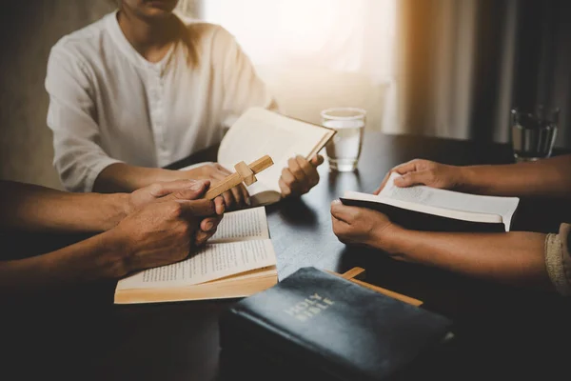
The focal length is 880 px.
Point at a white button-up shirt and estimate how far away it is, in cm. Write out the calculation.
Location: (141, 99)
Opposite edges: (48, 118), (259, 78)
Apparent size = √((259 − 48)² + (118 − 78)²) = 215 px
True size ≈ 37.9 cm
Depth = focal length × true size ÷ apparent size = 880 × 37.9 ÷ 215 = 155.1 cm
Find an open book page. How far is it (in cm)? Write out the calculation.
Location: (206, 266)
Opposite edges: (117, 287), (273, 250)
Apparent size = √((273 − 117)² + (287 − 250)²) = 160 px
True size ≈ 19.4 cm
Depth = focal length × true size ÷ apparent size = 880 × 19.4 ÷ 160 = 106.7 cm
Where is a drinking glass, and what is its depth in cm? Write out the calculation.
Location: (344, 137)
Opposite edges: (343, 171), (345, 108)
Apparent size = √((345 − 343)² + (171 − 108)²) = 63 px
True size ≈ 10.4 cm
Depth = focal length × true size ÷ apparent size = 880 × 10.4 ÷ 63 = 145.3 cm
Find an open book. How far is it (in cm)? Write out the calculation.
Location: (438, 209)
Opposite edges: (341, 199), (512, 216)
Apparent size = √((512 − 341)² + (216 − 199)²) = 172 px
True size ≈ 21.5 cm
Depth = focal length × true size ÷ apparent size = 880 × 21.5 ÷ 172 = 110.0 cm
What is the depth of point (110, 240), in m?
1.059
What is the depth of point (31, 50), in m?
1.313
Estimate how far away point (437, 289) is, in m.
1.053
